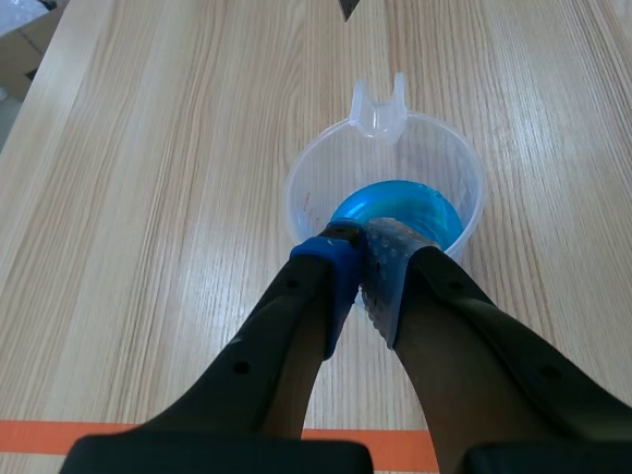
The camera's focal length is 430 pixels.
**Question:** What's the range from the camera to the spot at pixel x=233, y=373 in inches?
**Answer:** 2.4 in

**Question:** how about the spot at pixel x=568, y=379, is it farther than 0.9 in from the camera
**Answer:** Yes

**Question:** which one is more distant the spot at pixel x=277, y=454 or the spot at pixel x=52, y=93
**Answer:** The spot at pixel x=52, y=93

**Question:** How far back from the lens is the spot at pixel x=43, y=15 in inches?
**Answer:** 67.1 in

